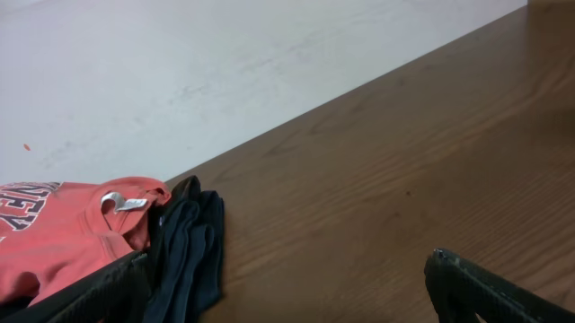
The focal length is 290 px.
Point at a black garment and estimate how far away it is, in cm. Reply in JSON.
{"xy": [186, 252], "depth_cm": 31.0}
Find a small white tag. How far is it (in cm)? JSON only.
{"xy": [128, 205], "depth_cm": 31.7}
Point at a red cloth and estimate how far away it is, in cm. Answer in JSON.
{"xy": [66, 234], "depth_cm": 26.7}
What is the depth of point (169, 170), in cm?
60.9
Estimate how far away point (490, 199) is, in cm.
30.9
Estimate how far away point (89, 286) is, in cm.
6.8
